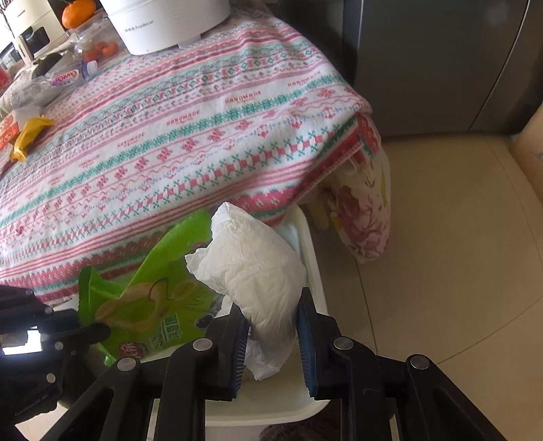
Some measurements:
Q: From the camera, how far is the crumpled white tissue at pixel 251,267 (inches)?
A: 3.9 in
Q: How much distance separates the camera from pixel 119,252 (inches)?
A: 7.8 in
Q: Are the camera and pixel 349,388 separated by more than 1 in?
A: Yes
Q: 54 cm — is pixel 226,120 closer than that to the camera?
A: Yes
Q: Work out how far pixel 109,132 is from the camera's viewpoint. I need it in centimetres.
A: 24.0 cm
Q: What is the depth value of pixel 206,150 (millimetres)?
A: 215 mm
